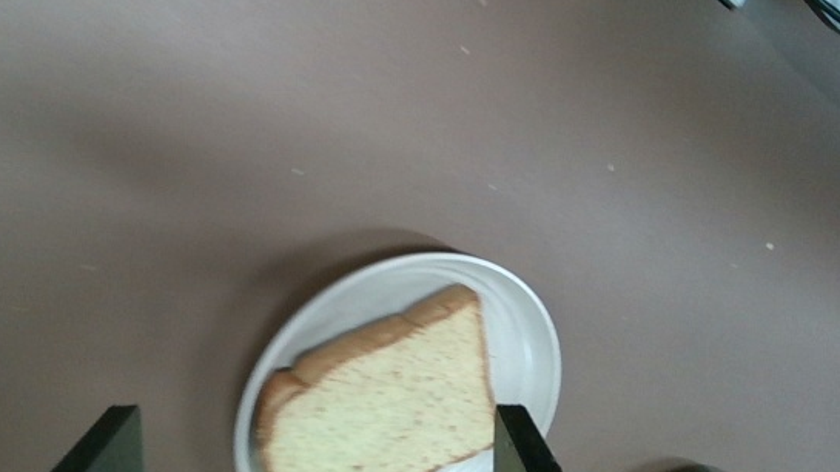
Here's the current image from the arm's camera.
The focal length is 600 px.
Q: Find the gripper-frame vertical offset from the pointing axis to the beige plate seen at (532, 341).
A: 5.0 cm down
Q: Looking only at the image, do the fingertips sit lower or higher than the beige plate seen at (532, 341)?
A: lower
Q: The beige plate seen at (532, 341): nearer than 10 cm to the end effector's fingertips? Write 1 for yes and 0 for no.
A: 0
